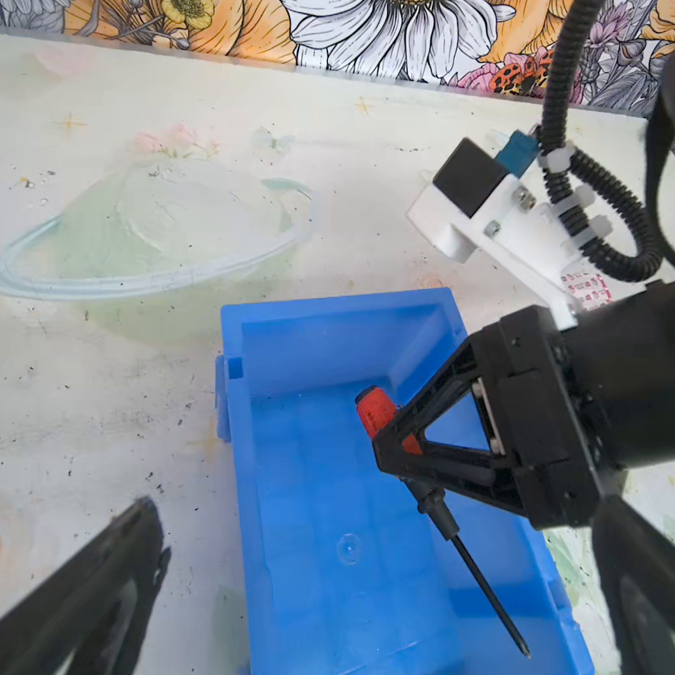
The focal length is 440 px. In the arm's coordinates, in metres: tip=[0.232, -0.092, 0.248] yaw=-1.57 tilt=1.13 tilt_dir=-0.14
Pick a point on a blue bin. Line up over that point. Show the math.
Blue bin: at (367, 604)
Where the gripper would land: (270, 597)
Offset right in the picture ≈ 0.062 m
Offset up in the picture ≈ -0.003 m
Picture right, in the arm's axes = (cos(yaw), sin(yaw)) = (cos(-1.57), sin(-1.57)) = (0.001, -1.000)
Picture up, in the arm's axes = (-sin(yaw), cos(yaw)) = (1.000, 0.001)
Move = offset right · picture right + offset up · picture up = 0.062 · (0.001, -1.000) + (-0.003) · (1.000, 0.001) = (-0.003, -0.062) m
Goal = tip + move = (0.232, -0.092) + (-0.003, -0.062) = (0.229, -0.154) m
Length of the move = √((-0.003)² + (-0.062)²) = 0.062 m
Lined up before moving (within 0.02 m)? 0.062 ≥ 0.02, so no
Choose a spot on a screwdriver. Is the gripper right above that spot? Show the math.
Screwdriver: at (376, 408)
Where the gripper would land: (270, 597)
Offset right in the picture ≈ 0.030 m
Offset up in the picture ≈ 0.067 m
Picture right, in the arm's axes = (cos(yaw), sin(yaw)) = (cos(-1.57), sin(-1.57)) = (0.001, -1.000)
Picture up, in the arm's axes = (-sin(yaw), cos(yaw)) = (1.000, 0.001)
Move = offset right · picture right + offset up · picture up = 0.030 · (0.001, -1.000) + 0.067 · (1.000, 0.001) = (0.067, -0.030) m
Goal = tip + move = (0.232, -0.092) + (0.067, -0.030) = (0.299, -0.122) m
Length of the move = √(0.067² + (-0.030)²) = 0.073 m
Lined up (within 0.02 m)? 0.073 ≥ 0.02, so no
